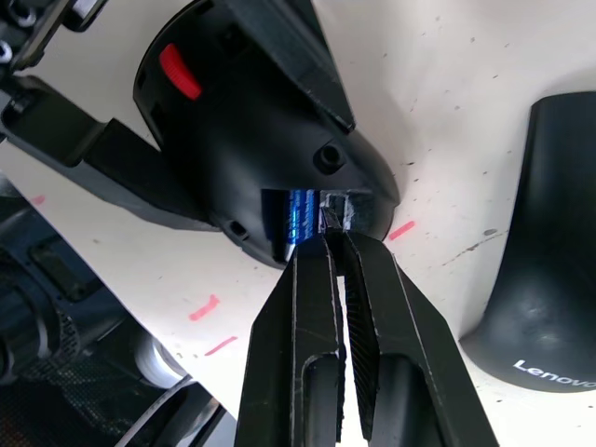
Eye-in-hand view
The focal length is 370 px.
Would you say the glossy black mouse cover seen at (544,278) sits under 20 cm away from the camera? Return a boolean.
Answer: true
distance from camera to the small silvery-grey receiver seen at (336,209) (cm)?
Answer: 12.1 cm
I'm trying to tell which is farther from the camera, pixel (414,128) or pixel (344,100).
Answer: pixel (414,128)
